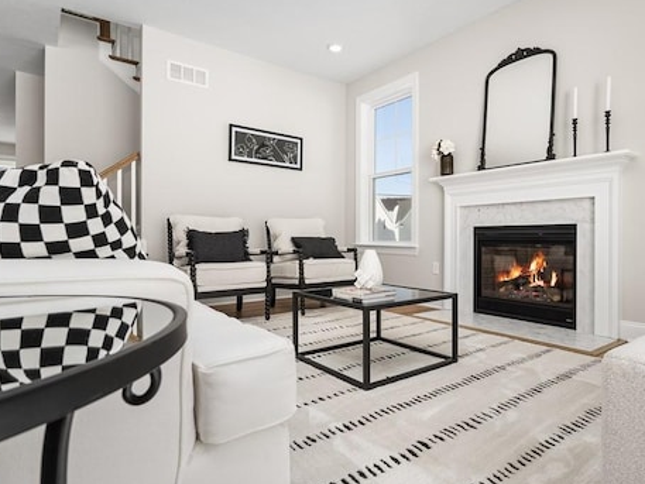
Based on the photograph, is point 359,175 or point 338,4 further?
point 359,175

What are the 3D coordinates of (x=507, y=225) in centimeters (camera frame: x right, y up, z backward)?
(154, 14, -329)

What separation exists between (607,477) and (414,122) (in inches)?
153

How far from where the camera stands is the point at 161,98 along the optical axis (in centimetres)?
407

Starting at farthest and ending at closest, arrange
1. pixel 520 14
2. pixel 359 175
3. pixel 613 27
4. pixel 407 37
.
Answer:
pixel 359 175, pixel 407 37, pixel 520 14, pixel 613 27

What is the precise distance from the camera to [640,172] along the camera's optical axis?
2497 mm

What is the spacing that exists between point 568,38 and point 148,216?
12.5 feet

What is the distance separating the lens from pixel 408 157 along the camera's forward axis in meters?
4.53

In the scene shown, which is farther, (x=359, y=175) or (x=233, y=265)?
(x=359, y=175)

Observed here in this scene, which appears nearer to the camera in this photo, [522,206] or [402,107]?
[522,206]

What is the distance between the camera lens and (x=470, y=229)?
363 centimetres

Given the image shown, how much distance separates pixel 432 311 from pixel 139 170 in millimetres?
3072

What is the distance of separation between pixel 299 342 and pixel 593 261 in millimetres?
2092

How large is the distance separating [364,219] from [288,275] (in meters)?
1.61

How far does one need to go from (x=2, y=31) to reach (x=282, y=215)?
3097 millimetres

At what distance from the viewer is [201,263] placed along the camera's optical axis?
3.53 metres

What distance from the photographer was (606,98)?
2.65m

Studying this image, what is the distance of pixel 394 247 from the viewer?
4.48 metres

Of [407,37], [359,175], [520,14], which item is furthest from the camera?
[359,175]

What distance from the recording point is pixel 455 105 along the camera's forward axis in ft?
12.5

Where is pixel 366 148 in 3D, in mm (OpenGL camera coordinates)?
(557, 1153, -5073)

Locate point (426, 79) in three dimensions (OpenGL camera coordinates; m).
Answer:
(1.08, 1.66, -4.13)

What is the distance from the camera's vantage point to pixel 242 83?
4524 mm
